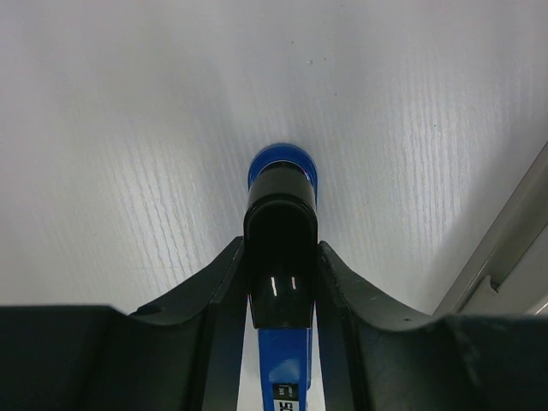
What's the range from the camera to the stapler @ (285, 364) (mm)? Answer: Depth: 158mm.
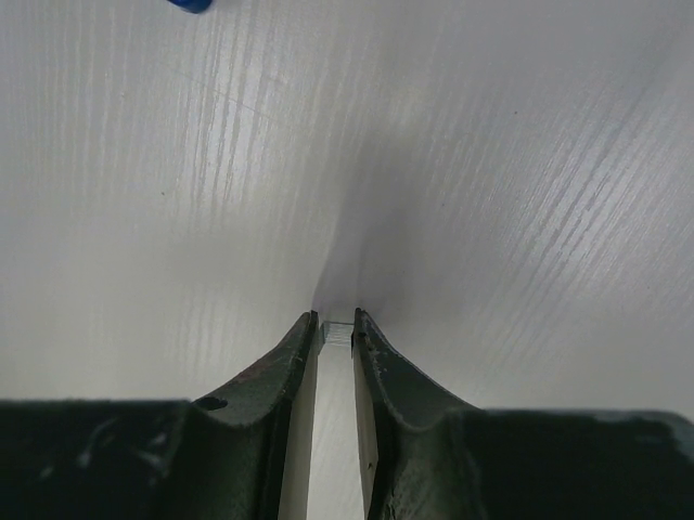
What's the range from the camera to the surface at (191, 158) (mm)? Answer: Depth: 140mm.
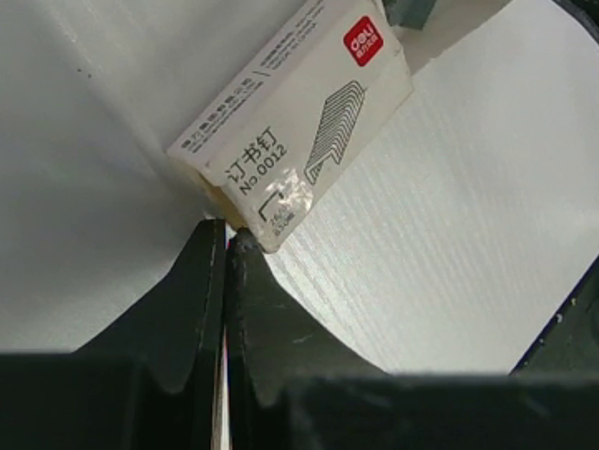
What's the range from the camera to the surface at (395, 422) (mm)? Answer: Depth: 34mm.
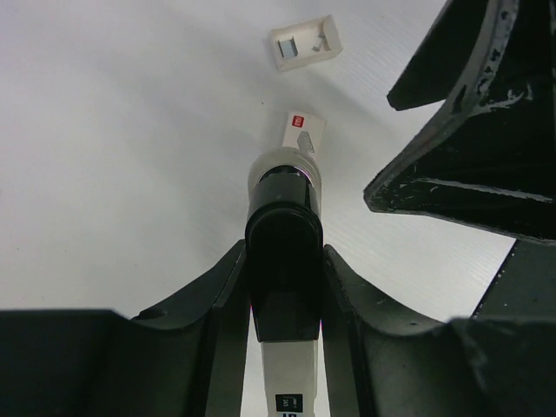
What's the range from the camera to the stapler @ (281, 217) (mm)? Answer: Depth: 112mm.
